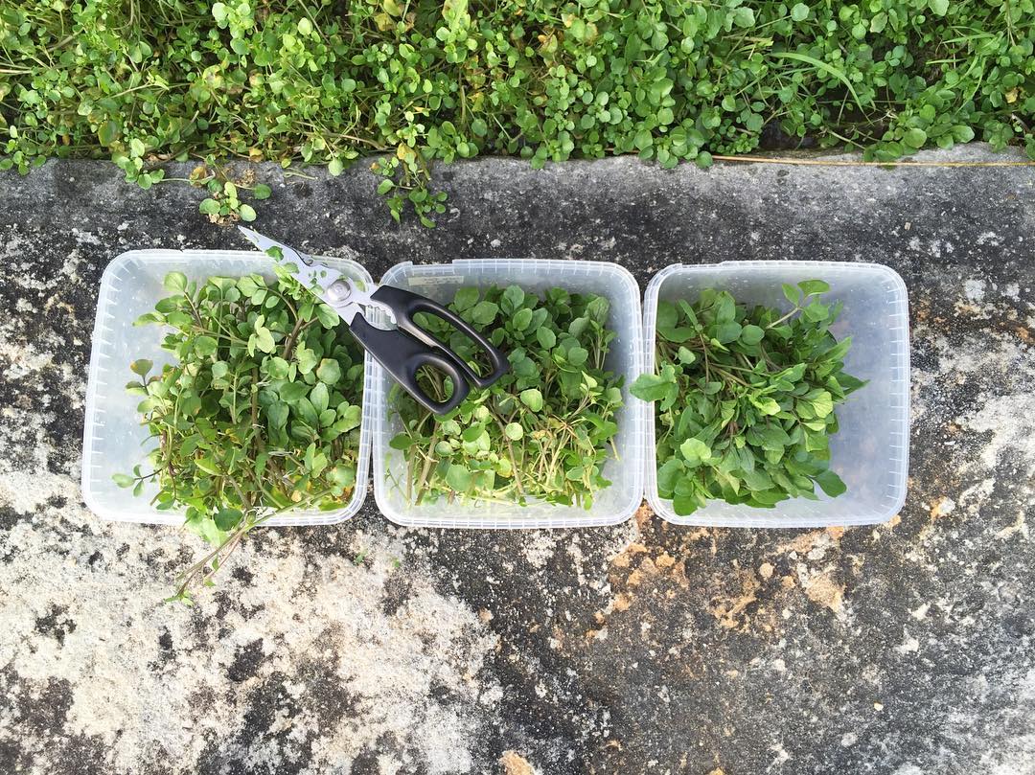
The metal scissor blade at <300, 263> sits 28.3 inches from the camera.
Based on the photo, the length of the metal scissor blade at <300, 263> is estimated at 3.3 inches.
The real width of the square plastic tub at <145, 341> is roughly 7.8 inches.
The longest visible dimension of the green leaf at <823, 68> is 3.2 inches.
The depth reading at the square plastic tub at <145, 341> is 31.1 inches.
